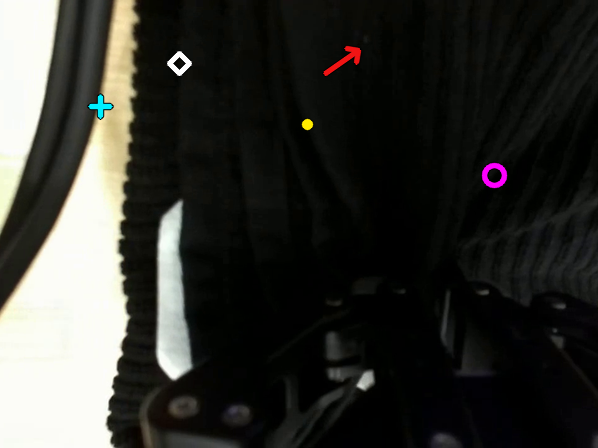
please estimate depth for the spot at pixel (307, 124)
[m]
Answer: approximately 0.146 m
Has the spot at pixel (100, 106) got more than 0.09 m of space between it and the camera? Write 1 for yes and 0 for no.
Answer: 1
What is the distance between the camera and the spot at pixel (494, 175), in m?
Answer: approximately 0.158 m
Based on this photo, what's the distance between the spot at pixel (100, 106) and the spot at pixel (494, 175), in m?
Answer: approximately 0.133 m
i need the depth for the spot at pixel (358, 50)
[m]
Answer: approximately 0.144 m
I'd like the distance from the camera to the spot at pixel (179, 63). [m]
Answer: approximately 0.143 m
